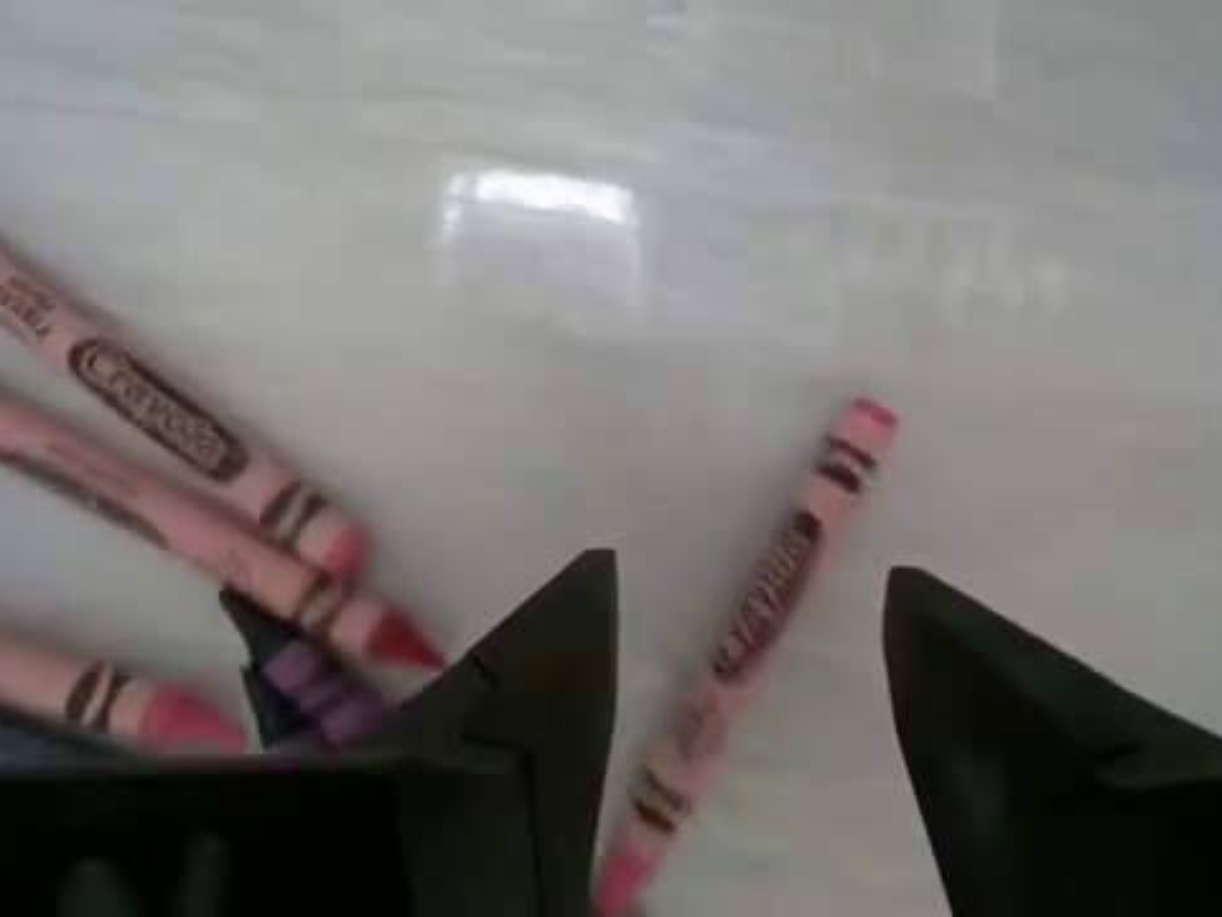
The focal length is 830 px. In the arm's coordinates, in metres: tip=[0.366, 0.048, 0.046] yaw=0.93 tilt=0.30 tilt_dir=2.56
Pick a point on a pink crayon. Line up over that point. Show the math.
Pink crayon: pixel (749, 612)
Spot straight below the gripper: (737, 565)
Offset right in the picture ≈ 0.002 m
Offset up in the picture ≈ -0.007 m
Picture right, in the arm's axes = (cos(yaw), sin(yaw)) = (cos(0.93), sin(0.93)) = (0.598, 0.802)
Picture up, in the arm's axes = (-sin(yaw), cos(yaw)) = (-0.802, 0.598)
Move = offset right * picture right + offset up * picture up = 0.002 * (0.598, 0.802) + (-0.007) * (-0.802, 0.598) = (0.007, -0.003) m
New position = tip + move = (0.366, 0.048) + (0.007, -0.003) = (0.373, 0.045) m
Length of the move = sqrt(0.007^2 + (-0.003)^2) = 0.008 m
Already lined up (within 0.02 m)? 0.008 < 0.02, so yes
